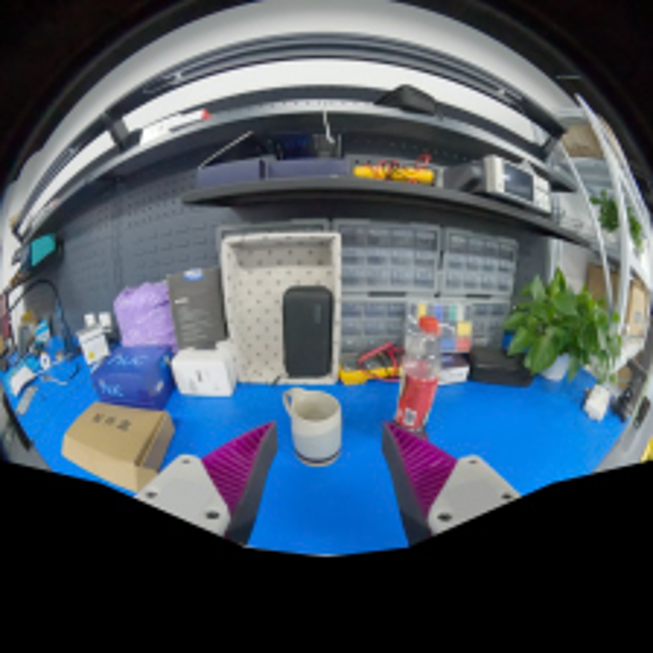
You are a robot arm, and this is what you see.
Prompt: Is the white mug at (x=313, y=427)'s width under 0.1 m? True or false?
Response: True.

Prompt: Judging from the image, how far is the white mug at (x=313, y=427) from the blue bench at (x=336, y=482)?
Response: 0.106 m.

Prompt: What's the camera depth reading for the blue bench at (x=336, y=482)?
Response: 0.342 m.

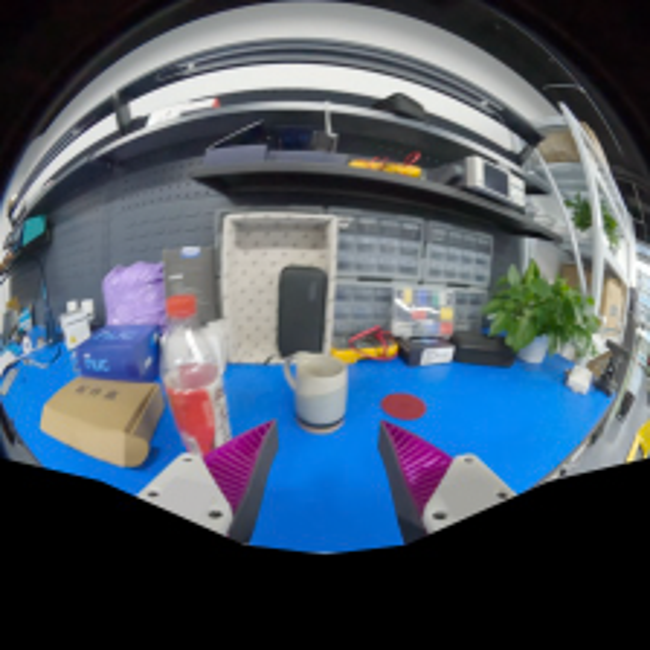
Prompt: Judging from the image, how far is the blue table at (x=436, y=436) from the purple bag at (x=134, y=291)?
Response: 0.743 m.

Prompt: What's the camera depth reading for the blue box at (x=120, y=352)?
Response: 0.377 m.

